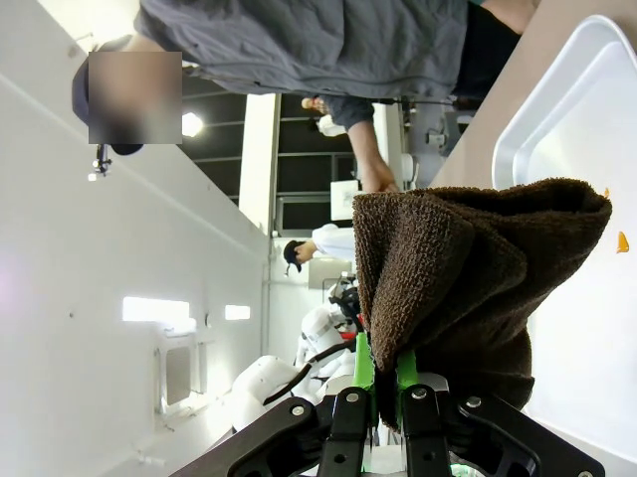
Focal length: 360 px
From the look of it, the spot at x=142, y=275 is 2.5 meters from the camera.
The depth at the spot at x=82, y=186 is 1.9 meters.
Relative to the camera, the spot at x=574, y=263 sits at a depth of 0.1 meters.
In the real scene, the spot at x=170, y=308 and the spot at x=142, y=275 are separated by 0.5 meters, point to point.
